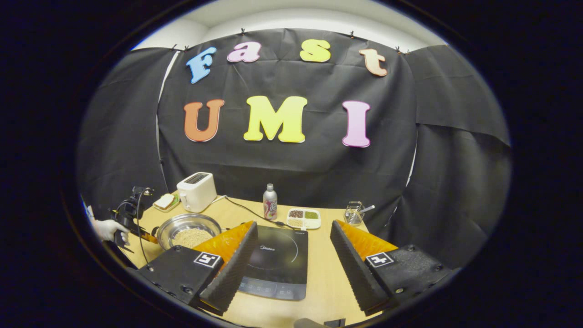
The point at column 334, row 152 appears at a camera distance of 0.779 m.
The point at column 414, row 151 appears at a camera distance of 0.704 m.
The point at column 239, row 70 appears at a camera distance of 0.701 m.
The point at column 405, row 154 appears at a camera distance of 0.722 m.
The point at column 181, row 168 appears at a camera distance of 0.852 m.
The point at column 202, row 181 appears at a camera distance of 0.656 m.
